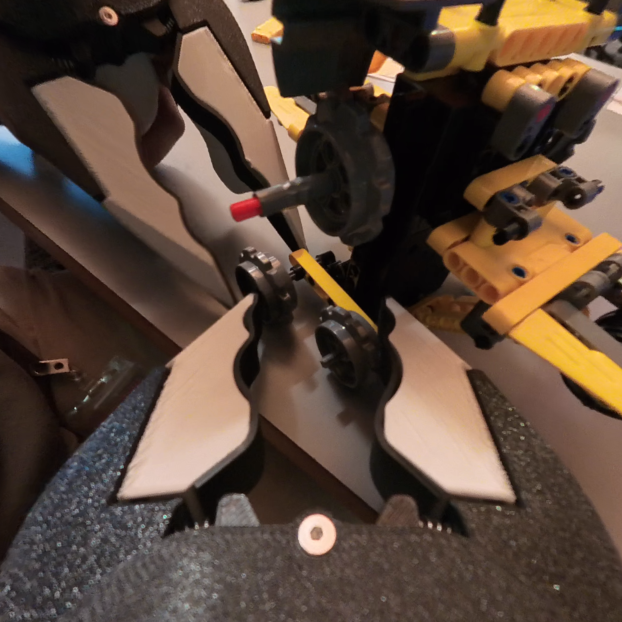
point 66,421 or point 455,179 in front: point 455,179
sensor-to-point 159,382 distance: 8.8 centimeters
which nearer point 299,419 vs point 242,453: point 242,453
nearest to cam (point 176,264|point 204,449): point 204,449
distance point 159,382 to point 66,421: 25.1 centimeters
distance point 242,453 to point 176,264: 10.4 centimeters
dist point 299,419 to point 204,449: 7.7 centimeters
